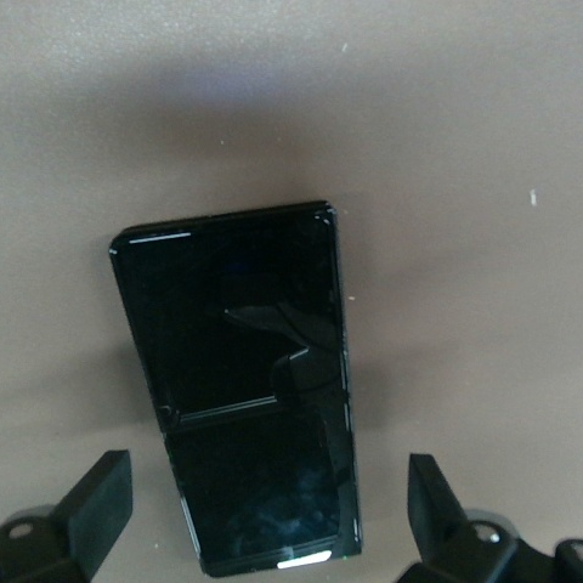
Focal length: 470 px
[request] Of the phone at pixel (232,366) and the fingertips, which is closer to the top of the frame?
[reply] the phone at pixel (232,366)
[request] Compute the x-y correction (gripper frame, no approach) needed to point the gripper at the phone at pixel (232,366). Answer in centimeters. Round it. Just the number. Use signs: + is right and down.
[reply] [-1, -3]
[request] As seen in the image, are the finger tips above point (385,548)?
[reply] yes
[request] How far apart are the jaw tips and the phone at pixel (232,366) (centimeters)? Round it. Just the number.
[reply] 4
